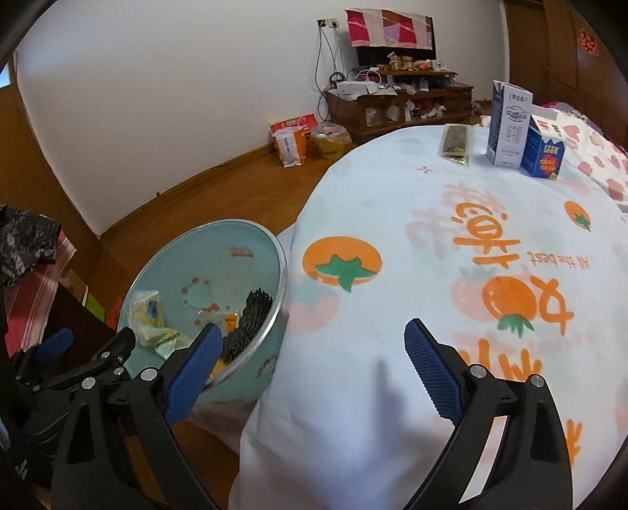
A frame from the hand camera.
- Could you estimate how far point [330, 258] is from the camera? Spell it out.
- twenty centimetres
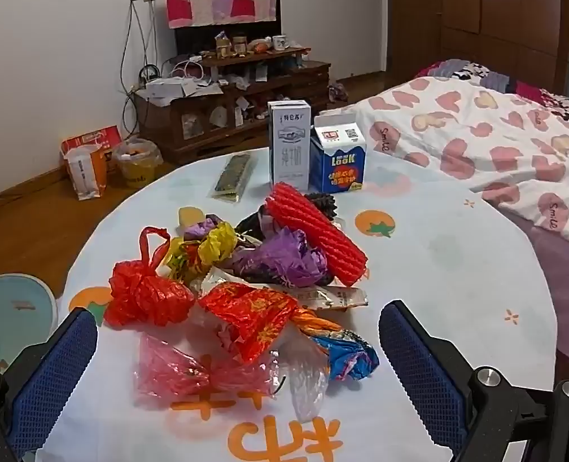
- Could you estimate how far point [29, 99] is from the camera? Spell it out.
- one hundred forty-eight centimetres
